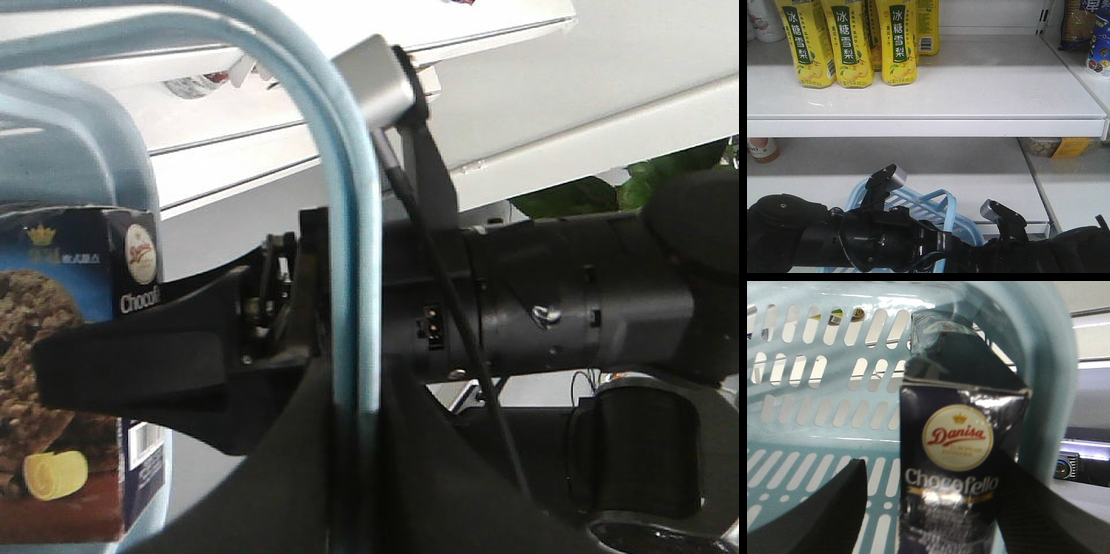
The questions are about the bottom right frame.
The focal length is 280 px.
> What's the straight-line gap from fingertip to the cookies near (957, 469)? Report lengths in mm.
32
